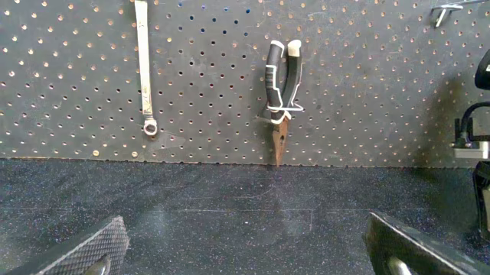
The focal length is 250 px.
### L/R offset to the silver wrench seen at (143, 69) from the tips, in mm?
132 mm to the left.

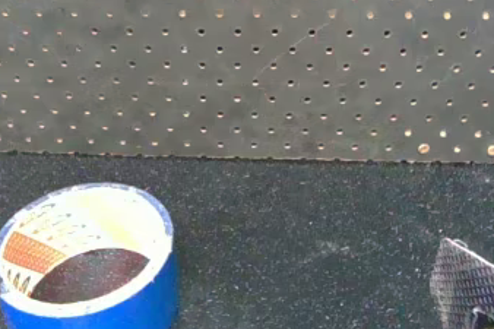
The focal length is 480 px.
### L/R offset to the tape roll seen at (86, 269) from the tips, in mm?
80 mm to the left.

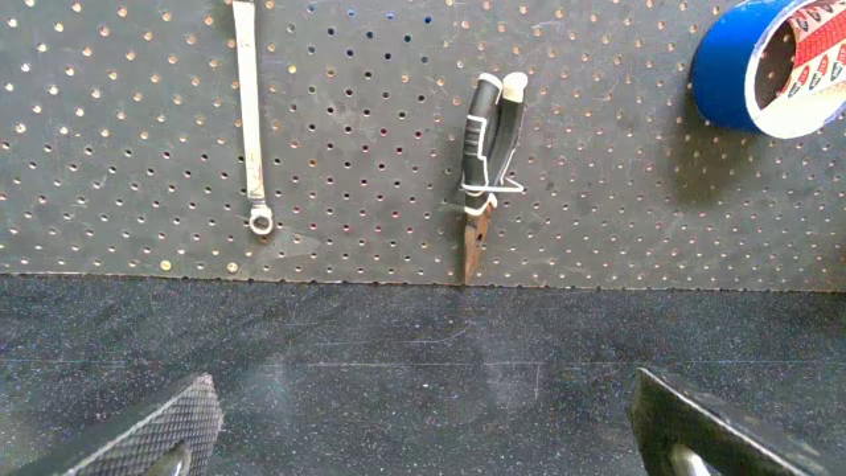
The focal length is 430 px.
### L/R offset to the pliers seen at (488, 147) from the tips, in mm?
39 mm to the right.

